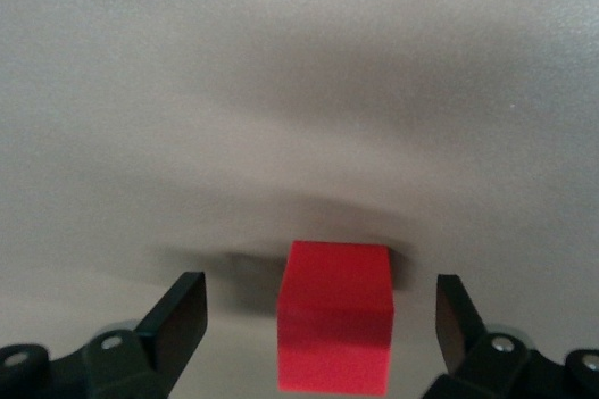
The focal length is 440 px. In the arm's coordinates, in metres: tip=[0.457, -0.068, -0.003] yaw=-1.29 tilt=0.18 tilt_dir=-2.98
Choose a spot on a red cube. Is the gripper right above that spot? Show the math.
Red cube: pixel (335, 331)
Where the gripper would land: (321, 306)
Error right in the image ~ 0.007 m
Error up in the image ~ 0.015 m (measured parallel to the ground, though from here the point appears below the landing spot)
Image right, in the arm's axes = (cos(yaw), sin(yaw)) = (cos(-1.29), sin(-1.29)) = (0.277, -0.961)
Image up, in the arm's axes = (-sin(yaw), cos(yaw)) = (0.961, 0.277)
Move = error right * image right + error up * image up = 0.007 * (0.277, -0.961) + 0.015 * (0.961, 0.277) = (0.016, -0.003) m
New position = tip + move = (0.457, -0.068) + (0.016, -0.003) = (0.473, -0.071) m
Length of the move = sqrt(0.016**2 + (-0.003)**2) = 0.016 m
Lined up (within 0.02 m)? 0.016 < 0.02, so yes
